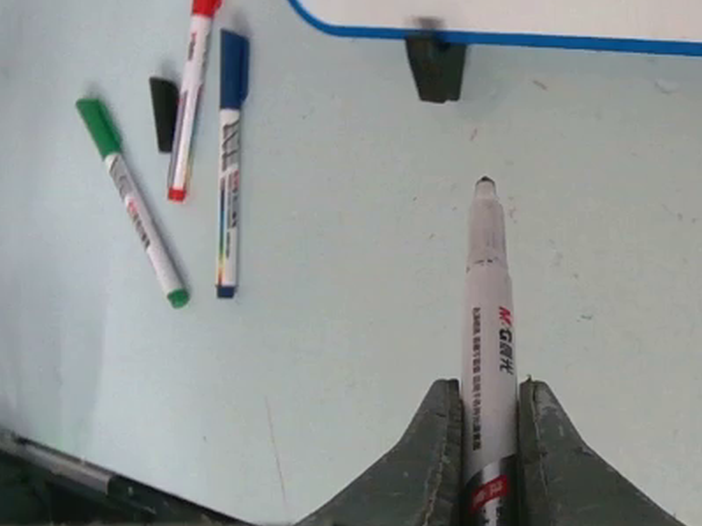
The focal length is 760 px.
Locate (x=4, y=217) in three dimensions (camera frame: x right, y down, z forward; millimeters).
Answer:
(-224, -29, 556)

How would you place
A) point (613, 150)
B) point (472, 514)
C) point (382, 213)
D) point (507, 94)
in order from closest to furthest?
point (472, 514) < point (613, 150) < point (507, 94) < point (382, 213)

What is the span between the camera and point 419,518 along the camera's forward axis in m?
0.082

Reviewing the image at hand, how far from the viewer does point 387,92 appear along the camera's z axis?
1.223 ft

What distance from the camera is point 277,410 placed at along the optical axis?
16.39 inches

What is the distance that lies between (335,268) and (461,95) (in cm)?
10.8

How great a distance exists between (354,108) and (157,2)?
0.503 feet

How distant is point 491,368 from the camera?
13.2cm

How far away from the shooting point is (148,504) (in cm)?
47.7

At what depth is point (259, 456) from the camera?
0.424 m

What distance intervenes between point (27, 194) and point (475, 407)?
1.564 ft

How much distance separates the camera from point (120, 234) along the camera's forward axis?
48.7cm

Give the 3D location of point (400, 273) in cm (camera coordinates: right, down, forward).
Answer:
(2.5, 0.5, 36.9)

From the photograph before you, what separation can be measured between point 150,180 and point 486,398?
0.377m

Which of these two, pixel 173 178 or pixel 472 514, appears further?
pixel 173 178

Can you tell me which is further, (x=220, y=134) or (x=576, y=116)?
(x=220, y=134)

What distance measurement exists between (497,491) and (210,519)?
14.52 inches

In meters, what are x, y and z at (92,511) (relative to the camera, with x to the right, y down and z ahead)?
(-0.156, 0.154, 0.495)

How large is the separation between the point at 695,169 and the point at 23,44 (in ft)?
1.431

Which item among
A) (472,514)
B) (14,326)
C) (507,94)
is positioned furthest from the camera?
(14,326)

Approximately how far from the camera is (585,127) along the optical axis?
31.3cm

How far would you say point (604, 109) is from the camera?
0.308 meters

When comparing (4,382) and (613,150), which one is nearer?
(613,150)
